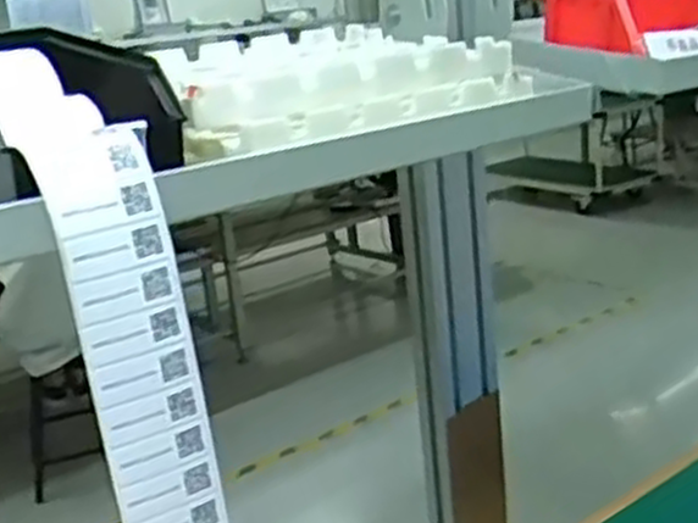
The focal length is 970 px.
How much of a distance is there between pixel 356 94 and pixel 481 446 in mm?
533

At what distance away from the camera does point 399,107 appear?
0.617m

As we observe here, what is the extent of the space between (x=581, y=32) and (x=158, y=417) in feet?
1.829

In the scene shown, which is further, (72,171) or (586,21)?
(586,21)

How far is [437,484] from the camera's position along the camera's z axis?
1032mm

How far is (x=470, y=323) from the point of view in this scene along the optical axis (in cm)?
99.5

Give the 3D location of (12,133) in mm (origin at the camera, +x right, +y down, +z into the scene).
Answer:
(-161, -62, 483)

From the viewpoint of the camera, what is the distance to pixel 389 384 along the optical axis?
5.657ft

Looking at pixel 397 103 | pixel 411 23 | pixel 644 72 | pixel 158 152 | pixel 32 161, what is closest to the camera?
pixel 32 161

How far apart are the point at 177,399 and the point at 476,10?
0.553 m

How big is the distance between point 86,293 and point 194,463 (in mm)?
112

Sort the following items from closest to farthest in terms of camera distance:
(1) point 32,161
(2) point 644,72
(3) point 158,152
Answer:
(1) point 32,161 → (3) point 158,152 → (2) point 644,72

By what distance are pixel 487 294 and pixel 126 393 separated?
558 millimetres

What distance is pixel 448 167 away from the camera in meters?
0.941

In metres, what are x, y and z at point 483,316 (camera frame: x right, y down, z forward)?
(0.141, 0.057, 1.007)

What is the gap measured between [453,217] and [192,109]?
444 mm

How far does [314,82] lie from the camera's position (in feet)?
1.957

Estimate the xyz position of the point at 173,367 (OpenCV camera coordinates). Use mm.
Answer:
(-91, 55, 512)

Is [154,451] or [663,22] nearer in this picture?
[154,451]

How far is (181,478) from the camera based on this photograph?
20.67 inches

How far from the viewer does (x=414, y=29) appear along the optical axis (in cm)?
88.4

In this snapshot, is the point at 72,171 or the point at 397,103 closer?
the point at 72,171

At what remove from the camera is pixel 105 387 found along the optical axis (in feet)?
1.622
